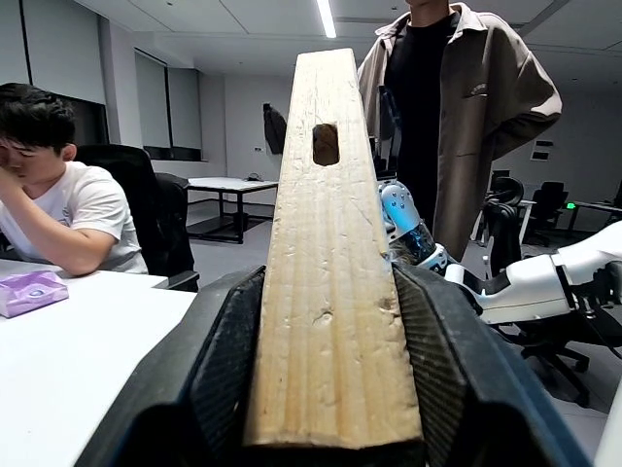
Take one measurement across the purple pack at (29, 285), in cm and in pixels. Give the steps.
Actual size ≈ 9.0 cm
Endpoints: (26, 272), (35, 309)
Apparent size = √((35 − 26)² + (309 − 272)²) = 38 px
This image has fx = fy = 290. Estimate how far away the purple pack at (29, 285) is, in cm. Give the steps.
Depth = focal length × actual size / apparent size = 290 × 9.0 / 38 = 68.7 cm
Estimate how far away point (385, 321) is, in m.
0.075
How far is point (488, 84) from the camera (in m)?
0.804
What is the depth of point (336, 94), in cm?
13.4
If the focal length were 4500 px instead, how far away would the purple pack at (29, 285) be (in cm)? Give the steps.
Depth = focal length × actual size / apparent size = 4500 × 9.0 / 38 = 1065.8 cm
